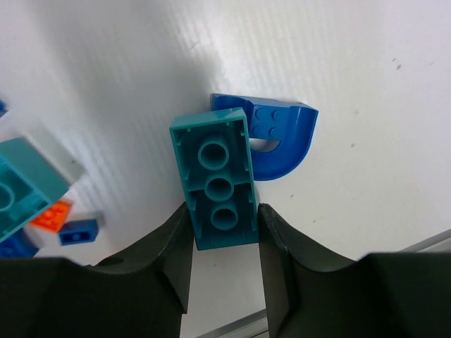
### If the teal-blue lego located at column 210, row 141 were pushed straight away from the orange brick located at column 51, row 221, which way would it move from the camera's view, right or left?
Right

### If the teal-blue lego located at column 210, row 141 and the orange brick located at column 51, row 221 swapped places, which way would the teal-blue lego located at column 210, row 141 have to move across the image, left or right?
Left

